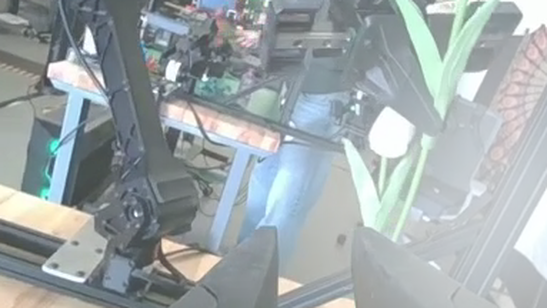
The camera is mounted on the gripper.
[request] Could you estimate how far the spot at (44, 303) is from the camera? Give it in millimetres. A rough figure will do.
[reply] 487
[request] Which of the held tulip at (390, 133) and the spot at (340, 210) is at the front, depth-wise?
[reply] held tulip at (390, 133)
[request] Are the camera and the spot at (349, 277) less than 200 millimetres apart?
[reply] no
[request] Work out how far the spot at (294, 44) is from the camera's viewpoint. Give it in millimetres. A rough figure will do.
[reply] 309
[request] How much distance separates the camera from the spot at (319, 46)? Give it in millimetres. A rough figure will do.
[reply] 313
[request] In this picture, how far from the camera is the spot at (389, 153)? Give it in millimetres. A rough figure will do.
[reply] 331
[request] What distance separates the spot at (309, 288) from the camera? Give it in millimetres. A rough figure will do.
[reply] 507
